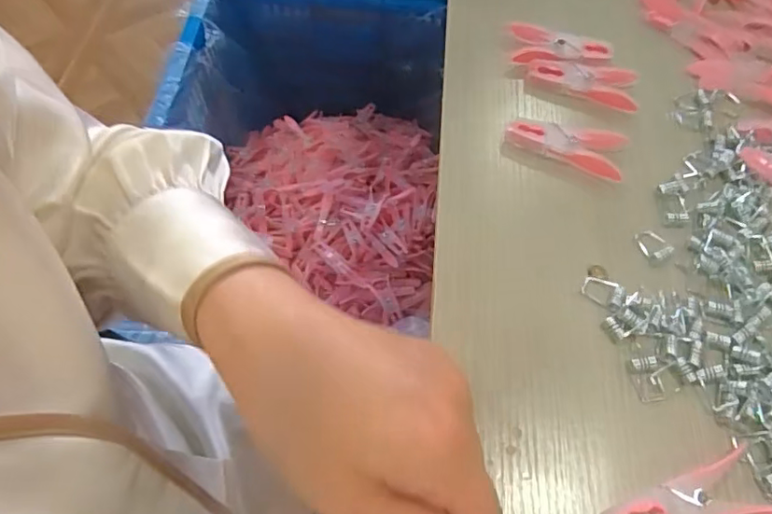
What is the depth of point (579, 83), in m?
0.40
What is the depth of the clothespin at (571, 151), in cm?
36.5
